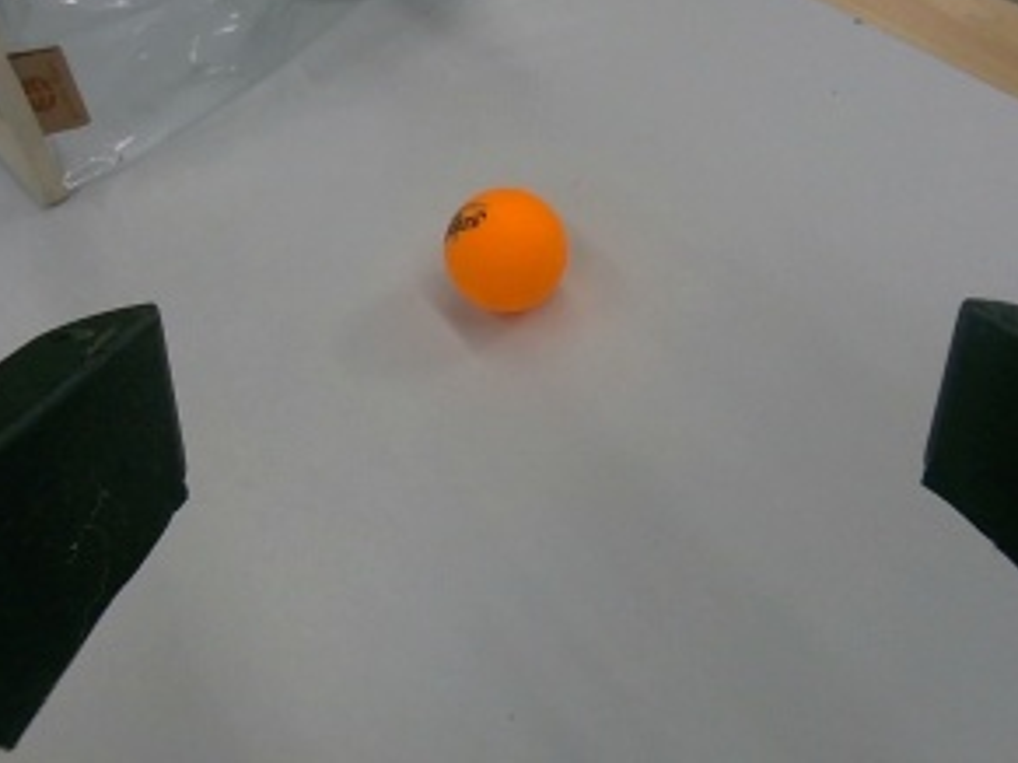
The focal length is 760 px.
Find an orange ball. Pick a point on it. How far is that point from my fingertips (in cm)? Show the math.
Where the fingertips would meet: at (559, 387), depth ≈ 11.2 cm
Orange ball: at (509, 236), depth ≈ 23.2 cm
Ahead = object depth − fingertip depth = 23.2 − 11.2 = 12.0 cm
Right of the fingertips ≈ -0.6 cm
Down from the fingertips ≈ -3.9 cm
Straight-line distance = √(ahead² + right² + down²) = √(12.0² + (-0.6)² + (-3.9)²) = 12.6 cm
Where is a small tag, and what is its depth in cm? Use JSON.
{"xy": [40, 64], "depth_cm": 26.9}
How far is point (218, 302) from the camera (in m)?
0.27
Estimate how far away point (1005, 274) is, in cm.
25.9
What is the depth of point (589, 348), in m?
0.25
